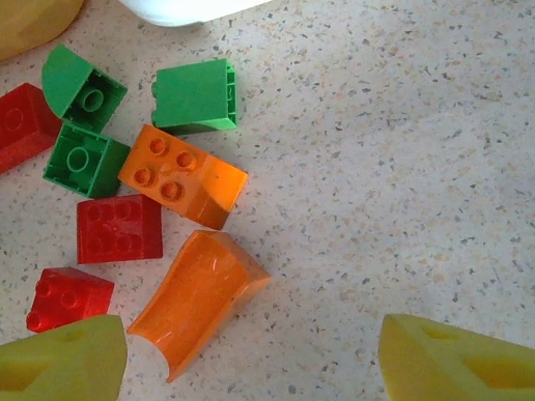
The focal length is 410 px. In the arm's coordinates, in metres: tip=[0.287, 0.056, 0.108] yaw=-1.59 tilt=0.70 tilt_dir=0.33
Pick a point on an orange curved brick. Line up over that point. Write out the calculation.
Orange curved brick: pixel (197, 299)
Going straight down, the gripper lands at: (309, 299)
Offset right in the picture ≈ -0.046 m
Offset up in the picture ≈ 0.000 m
Picture right, in the arm's axes = (cos(yaw), sin(yaw)) = (cos(-1.59), sin(-1.59)) = (-0.019, -1.000)
Picture up, in the arm's axes = (-sin(yaw), cos(yaw)) = (1.000, -0.019)
Move = offset right * picture right + offset up * picture up = -0.046 * (-0.019, -1.000) + 0.000 * (1.000, -0.019) = (0.001, 0.046) m
Target = tip + move = (0.287, 0.056) + (0.001, 0.046) = (0.288, 0.102) m
Distance to move = sqrt(0.001^2 + 0.046^2) = 0.046 m
Already lined up (within 0.02 m)? 0.046 >= 0.02, so no
